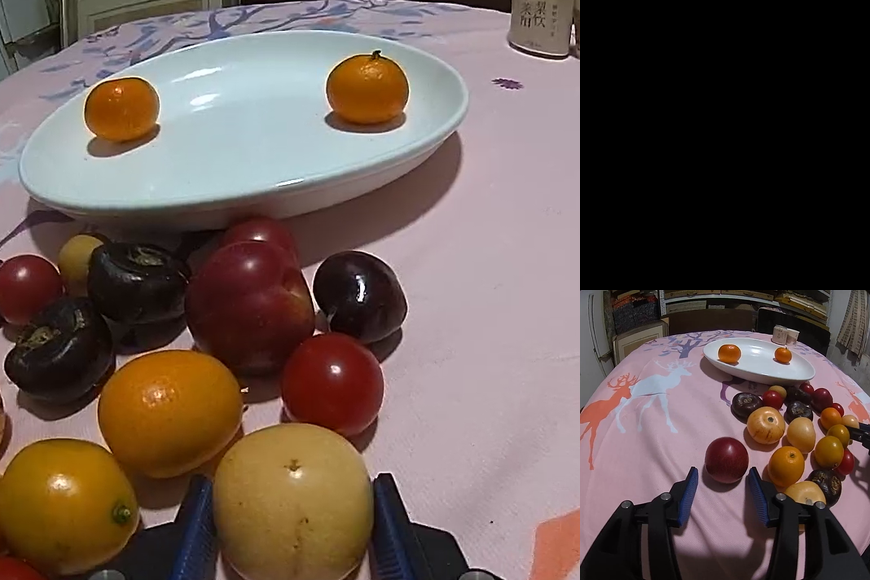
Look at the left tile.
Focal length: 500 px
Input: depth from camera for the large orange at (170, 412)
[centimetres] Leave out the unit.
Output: 12
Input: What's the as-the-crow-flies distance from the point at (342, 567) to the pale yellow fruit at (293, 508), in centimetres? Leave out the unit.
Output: 2
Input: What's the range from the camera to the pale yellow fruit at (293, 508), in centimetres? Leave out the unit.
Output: 9
